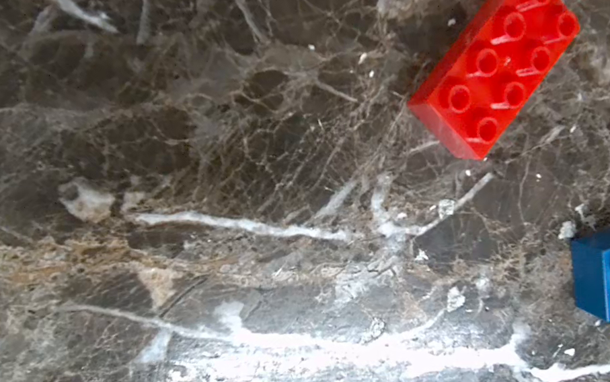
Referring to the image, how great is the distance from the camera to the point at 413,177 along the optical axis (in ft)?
0.61

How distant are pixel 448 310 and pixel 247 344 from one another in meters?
0.09

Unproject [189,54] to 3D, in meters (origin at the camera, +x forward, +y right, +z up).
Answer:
(0.163, -0.040, 0.044)

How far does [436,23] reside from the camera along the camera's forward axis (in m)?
0.18

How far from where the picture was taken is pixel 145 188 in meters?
0.17

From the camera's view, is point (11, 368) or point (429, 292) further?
point (429, 292)

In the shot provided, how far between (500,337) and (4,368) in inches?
7.83

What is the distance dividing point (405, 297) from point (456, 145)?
0.06 m

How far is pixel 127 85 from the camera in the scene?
0.16 m

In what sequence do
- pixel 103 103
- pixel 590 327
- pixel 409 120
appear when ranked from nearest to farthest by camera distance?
1. pixel 103 103
2. pixel 409 120
3. pixel 590 327

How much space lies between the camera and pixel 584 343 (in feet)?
0.69

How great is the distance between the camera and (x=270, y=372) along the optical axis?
182 mm

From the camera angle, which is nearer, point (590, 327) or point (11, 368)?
point (11, 368)

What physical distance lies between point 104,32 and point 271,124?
6.2cm

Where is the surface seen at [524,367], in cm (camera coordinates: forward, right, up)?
(20.6, 10.6, -7.9)

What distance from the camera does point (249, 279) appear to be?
17.6 cm

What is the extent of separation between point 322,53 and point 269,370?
0.12m

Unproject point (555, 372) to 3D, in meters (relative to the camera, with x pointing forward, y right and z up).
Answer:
(0.210, 0.123, -0.083)

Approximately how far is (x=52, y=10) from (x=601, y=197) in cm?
23.4

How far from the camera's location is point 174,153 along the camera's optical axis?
0.545 ft

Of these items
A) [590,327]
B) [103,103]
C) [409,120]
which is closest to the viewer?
[103,103]

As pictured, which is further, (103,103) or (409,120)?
(409,120)

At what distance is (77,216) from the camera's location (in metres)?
0.16
